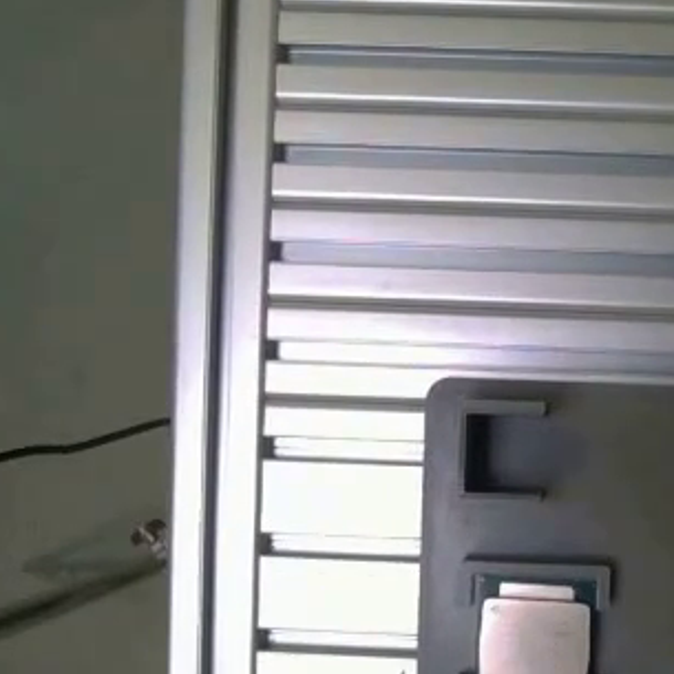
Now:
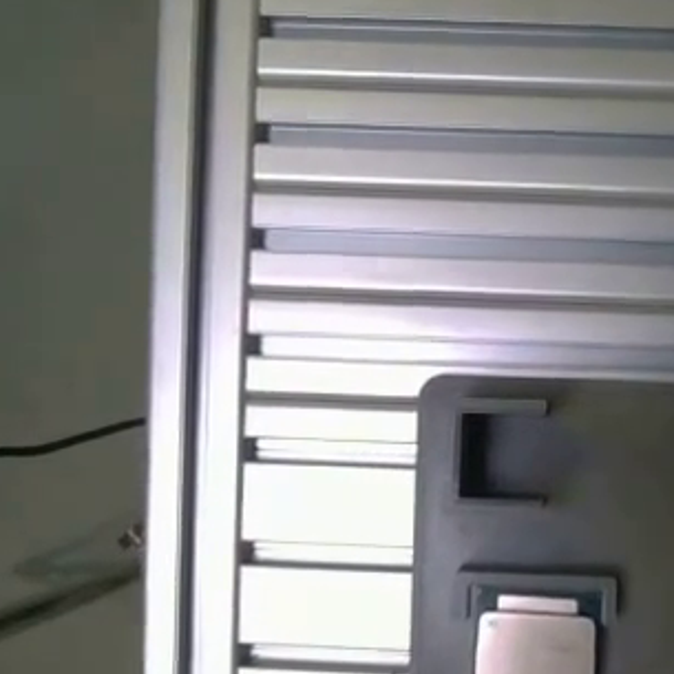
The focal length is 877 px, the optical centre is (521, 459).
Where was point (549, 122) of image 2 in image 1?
[547, 143]
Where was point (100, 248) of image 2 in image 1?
[109, 252]
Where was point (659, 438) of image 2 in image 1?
[650, 437]
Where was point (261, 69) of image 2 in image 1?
[280, 93]
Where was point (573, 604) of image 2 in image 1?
[569, 591]
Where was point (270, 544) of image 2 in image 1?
[287, 536]
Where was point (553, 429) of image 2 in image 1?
[552, 429]
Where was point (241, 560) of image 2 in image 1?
[261, 551]
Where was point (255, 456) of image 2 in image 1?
[273, 454]
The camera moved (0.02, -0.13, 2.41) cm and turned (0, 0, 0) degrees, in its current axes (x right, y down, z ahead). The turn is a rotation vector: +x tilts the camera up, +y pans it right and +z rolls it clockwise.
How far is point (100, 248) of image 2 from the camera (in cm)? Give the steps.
In image 1: (109, 252)
Lens distortion: small
Without the rotation = (109, 252) rotated by (0, 0, 0) degrees = (109, 252)
Shift in x = 109 - 100 = 9 px, too small to triangulate
Depth by eye ~ 116.3 cm
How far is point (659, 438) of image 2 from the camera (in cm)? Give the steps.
In image 1: (650, 437)
Lens distortion: small
Without the rotation = (650, 437) rotated by (0, 0, 0) degrees = (650, 437)
Shift in x = 650 - 659 = -9 px, too small to triangulate
Depth by eye ~ 32.3 cm
